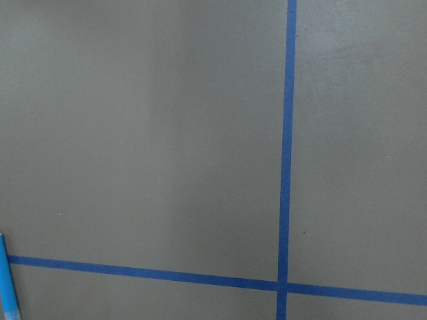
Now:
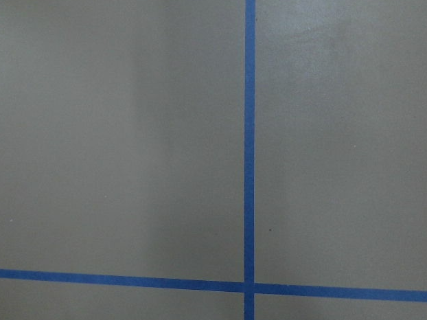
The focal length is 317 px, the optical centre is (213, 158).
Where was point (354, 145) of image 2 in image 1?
[387, 156]
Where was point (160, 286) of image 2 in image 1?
[196, 281]
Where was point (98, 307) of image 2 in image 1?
[137, 298]
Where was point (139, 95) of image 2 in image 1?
[183, 101]
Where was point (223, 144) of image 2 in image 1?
[261, 150]
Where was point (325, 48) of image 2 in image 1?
[361, 64]
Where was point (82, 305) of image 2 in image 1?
[122, 296]
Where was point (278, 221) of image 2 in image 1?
[312, 225]
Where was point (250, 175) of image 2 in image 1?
[287, 180]
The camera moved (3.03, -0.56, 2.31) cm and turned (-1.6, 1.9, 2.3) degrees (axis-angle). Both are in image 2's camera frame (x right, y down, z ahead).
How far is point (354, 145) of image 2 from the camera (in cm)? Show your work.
In image 1: (387, 156)
Lens distortion: small
With the camera's turn undone = (387, 156) rotated by (1.6, -1.9, -2.3) degrees = (373, 141)
Disparity in x = 373 - 354 = 19 px
Pixels from centre = 373 - 213 = 160 px
Depth = (focal length * move right - pixels from centre * move ahead) / disparity = (317 * 3.03 - 160 * 2.31) / 19 = (960.51 - 369.6) / 19 = 590.91 / 19 = 31.1 cm
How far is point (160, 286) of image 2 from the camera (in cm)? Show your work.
In image 1: (196, 281)
Lens distortion: small
With the camera's turn undone = (196, 281) rotated by (1.6, -1.9, -2.3) degrees = (190, 272)
Disparity in x = 190 - 160 = 30 px
Pixels from centre = 190 - 213 = -23 px
Depth = (focal length * move right - pixels from centre * move ahead) / disparity = (317 * 3.03 - (-23) * 2.31) / 30 = (960.51 - (-53.13)) / 30 = 1013.64 / 30 = 33.8 cm
